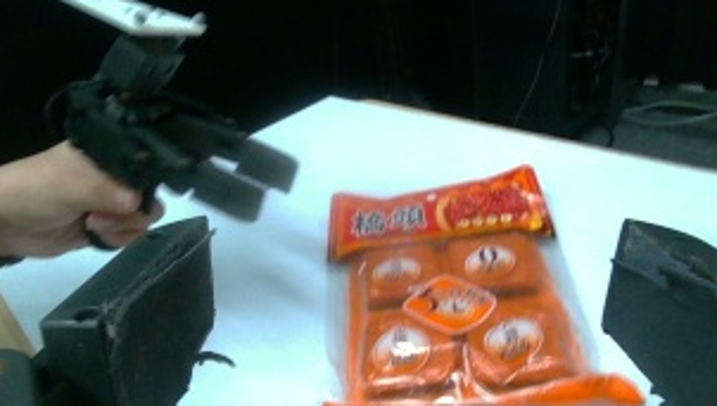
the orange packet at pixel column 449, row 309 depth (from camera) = 333 mm
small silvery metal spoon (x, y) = not found
